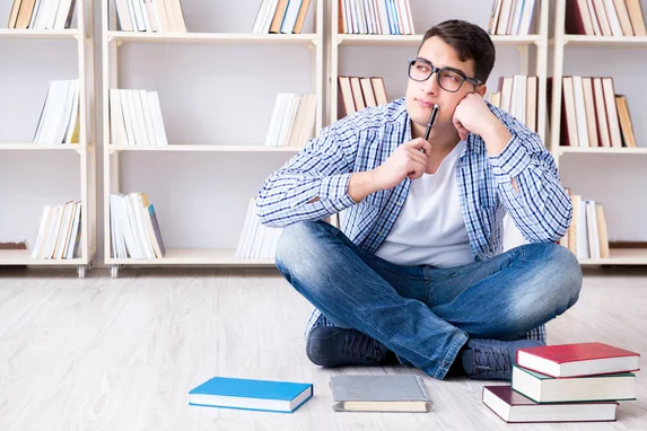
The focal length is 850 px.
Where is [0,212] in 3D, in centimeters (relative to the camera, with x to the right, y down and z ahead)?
(-134, -1, 352)

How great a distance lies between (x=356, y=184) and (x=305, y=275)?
22cm

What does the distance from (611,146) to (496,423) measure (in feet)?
7.15

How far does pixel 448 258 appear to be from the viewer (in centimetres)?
201

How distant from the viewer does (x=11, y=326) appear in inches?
92.1

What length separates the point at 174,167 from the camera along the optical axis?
3.58m

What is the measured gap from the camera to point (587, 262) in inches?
133

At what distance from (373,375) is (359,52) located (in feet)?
6.84

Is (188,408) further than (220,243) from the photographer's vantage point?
No

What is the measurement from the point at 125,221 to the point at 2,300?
2.14 ft

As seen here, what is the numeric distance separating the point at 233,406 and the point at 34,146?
2.00 m

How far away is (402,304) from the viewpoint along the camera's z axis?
1790mm

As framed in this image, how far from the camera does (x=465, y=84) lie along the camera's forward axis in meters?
1.89

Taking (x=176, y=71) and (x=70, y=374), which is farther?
(x=176, y=71)

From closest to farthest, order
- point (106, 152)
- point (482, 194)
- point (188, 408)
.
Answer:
point (188, 408) → point (482, 194) → point (106, 152)

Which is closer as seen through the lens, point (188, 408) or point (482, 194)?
point (188, 408)

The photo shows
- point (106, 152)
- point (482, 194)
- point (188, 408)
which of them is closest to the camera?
point (188, 408)

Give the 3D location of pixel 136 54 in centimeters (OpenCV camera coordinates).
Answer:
(-78, -67, 352)

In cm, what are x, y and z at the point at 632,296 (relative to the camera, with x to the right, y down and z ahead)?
(109, 28, 299)

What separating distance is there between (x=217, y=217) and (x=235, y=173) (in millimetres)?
203

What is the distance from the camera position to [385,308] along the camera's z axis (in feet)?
5.85

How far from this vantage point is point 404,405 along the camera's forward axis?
1574 mm

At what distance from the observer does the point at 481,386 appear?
5.84 feet
